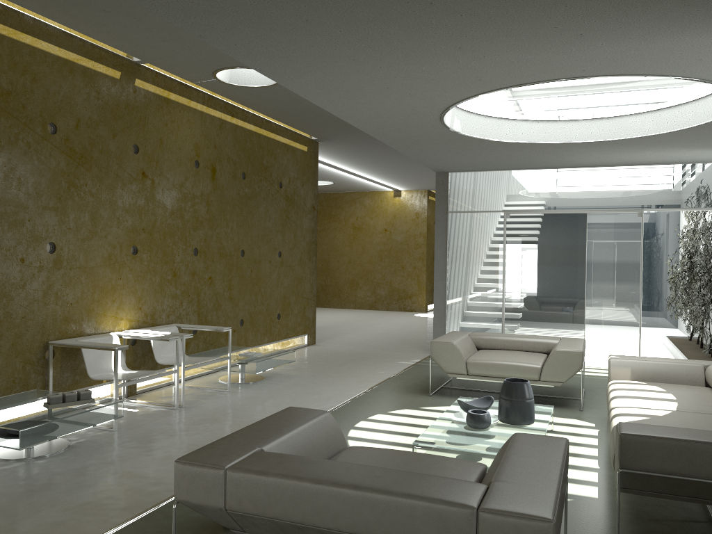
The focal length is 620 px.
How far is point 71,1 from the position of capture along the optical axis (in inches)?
183

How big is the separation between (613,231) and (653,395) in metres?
4.11

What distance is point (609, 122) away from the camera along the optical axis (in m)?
6.49

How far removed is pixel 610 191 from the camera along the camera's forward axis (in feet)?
27.0

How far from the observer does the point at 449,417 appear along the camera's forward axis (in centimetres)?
470

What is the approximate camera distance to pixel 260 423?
3.04 m

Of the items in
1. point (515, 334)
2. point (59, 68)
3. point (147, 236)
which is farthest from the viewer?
point (515, 334)

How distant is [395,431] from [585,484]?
1.60 meters

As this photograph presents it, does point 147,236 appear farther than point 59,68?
Yes

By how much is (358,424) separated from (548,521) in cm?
333

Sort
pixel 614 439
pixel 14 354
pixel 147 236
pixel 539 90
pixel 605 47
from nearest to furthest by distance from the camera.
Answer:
pixel 614 439 < pixel 605 47 < pixel 14 354 < pixel 539 90 < pixel 147 236

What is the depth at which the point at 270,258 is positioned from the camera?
28.4ft

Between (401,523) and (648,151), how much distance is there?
6.40 meters

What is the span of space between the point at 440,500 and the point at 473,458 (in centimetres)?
238

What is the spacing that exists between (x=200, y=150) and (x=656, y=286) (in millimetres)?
10738

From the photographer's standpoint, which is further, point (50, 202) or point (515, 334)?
point (515, 334)

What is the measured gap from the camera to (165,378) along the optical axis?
6637 millimetres

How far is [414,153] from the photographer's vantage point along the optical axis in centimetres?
752

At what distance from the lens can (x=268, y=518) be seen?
7.67 ft

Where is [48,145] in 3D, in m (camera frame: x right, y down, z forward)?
(-2.56, -1.01, 5.13)

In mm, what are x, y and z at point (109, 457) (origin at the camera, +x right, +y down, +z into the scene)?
(-1702, 1313, 4258)

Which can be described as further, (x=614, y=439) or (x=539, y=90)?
(x=539, y=90)

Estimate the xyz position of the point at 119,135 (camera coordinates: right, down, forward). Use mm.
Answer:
(-2258, -1254, 5897)
